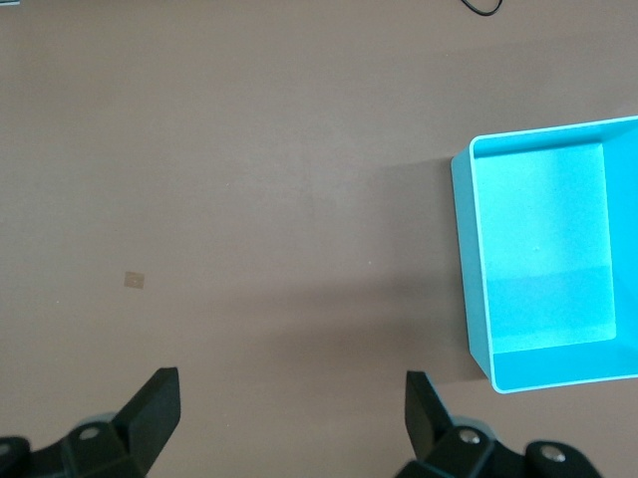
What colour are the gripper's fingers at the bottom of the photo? The gripper's fingers are black.
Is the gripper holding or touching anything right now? No, the gripper is empty and isn't touching anything.
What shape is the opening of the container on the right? Roughly rectangular
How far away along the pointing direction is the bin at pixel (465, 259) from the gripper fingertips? Looks like 378 mm.
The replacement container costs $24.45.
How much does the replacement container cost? $24.45
